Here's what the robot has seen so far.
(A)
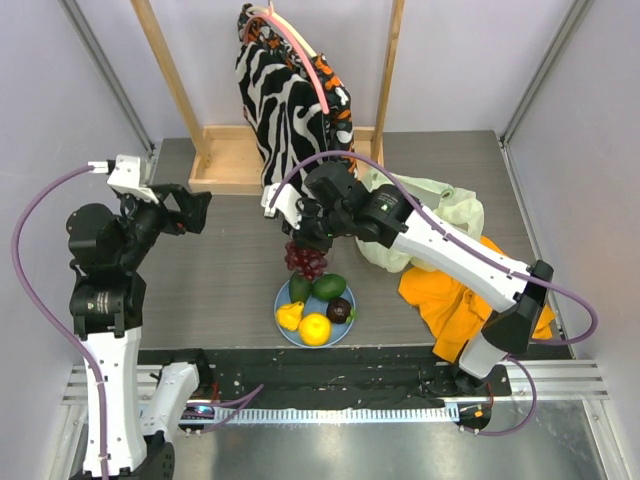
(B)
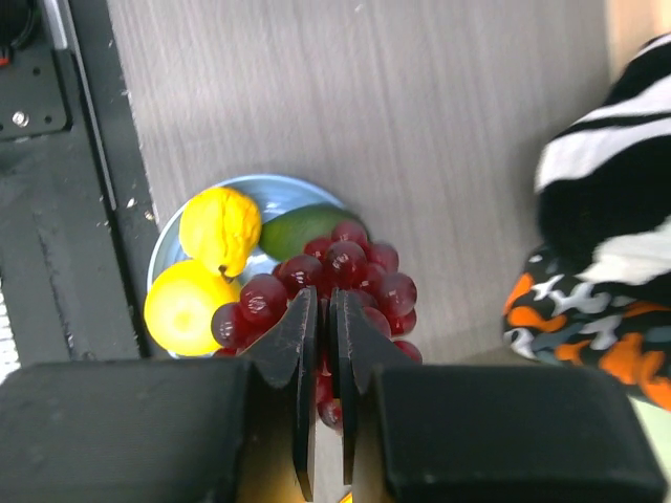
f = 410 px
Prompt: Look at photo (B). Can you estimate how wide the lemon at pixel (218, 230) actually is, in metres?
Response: 0.061

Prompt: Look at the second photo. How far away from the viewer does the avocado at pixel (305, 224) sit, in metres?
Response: 0.325

